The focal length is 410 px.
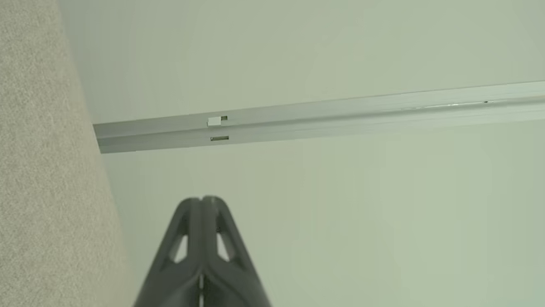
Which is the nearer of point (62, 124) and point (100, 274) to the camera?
point (62, 124)

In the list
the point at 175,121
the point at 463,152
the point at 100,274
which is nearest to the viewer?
the point at 100,274

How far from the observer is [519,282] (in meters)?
0.954

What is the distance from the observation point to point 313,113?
750 millimetres

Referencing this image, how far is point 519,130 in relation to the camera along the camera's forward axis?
796 millimetres

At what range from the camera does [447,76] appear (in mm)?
742

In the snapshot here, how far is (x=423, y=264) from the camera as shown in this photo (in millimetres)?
922

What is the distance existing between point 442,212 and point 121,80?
0.669 metres

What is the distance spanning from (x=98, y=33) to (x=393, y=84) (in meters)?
0.503

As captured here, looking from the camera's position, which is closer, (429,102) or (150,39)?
(150,39)

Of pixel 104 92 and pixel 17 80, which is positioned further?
pixel 104 92

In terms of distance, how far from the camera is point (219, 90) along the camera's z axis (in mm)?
714

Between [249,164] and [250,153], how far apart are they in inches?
0.91

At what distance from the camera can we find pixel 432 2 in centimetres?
68.3

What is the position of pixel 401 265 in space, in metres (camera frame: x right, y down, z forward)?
(0.275, 0.242, 0.921)

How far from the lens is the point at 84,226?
0.333 metres

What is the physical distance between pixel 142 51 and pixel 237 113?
197 millimetres

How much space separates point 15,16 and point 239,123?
51.1 cm

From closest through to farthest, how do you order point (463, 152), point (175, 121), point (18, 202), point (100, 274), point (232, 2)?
point (18, 202), point (100, 274), point (232, 2), point (175, 121), point (463, 152)

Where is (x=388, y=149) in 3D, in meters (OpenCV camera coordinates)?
(0.208, -0.005, 0.798)

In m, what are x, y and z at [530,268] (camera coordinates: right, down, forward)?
(0.539, 0.245, 0.938)

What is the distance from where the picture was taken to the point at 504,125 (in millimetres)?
790

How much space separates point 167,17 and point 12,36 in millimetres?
427
